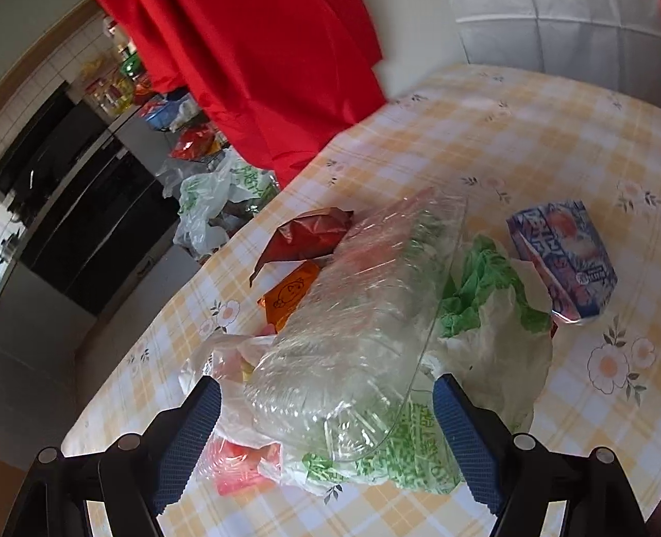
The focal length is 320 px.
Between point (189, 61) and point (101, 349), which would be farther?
point (101, 349)

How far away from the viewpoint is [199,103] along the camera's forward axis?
395 millimetres

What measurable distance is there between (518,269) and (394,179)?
27.7 cm

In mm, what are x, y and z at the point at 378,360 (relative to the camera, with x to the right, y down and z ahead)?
(19, 36, 121)

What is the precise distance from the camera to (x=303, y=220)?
323 millimetres

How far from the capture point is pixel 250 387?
0.479ft

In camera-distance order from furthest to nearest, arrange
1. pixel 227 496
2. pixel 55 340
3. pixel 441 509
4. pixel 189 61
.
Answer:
pixel 55 340, pixel 189 61, pixel 227 496, pixel 441 509

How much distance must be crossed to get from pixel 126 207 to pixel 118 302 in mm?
593

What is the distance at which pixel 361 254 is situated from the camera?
0.182m

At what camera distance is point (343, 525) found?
0.593ft

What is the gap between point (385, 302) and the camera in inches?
5.41

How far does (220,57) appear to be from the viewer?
343 millimetres

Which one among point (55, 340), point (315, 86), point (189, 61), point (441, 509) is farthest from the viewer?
point (55, 340)

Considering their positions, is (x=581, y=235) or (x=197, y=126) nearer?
(x=581, y=235)

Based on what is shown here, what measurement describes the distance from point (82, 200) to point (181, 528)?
1726 mm

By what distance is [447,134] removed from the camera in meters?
0.405

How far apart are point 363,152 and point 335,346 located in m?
0.396

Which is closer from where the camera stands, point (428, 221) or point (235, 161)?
point (428, 221)

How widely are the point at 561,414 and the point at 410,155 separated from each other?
0.359 metres

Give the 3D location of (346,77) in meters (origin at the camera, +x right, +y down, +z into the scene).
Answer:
(0.027, -0.308, 0.443)

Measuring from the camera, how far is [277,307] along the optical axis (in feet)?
1.042

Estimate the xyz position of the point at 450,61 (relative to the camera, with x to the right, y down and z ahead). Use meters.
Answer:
(0.271, -0.475, 0.569)

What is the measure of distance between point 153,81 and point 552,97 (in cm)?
69.5
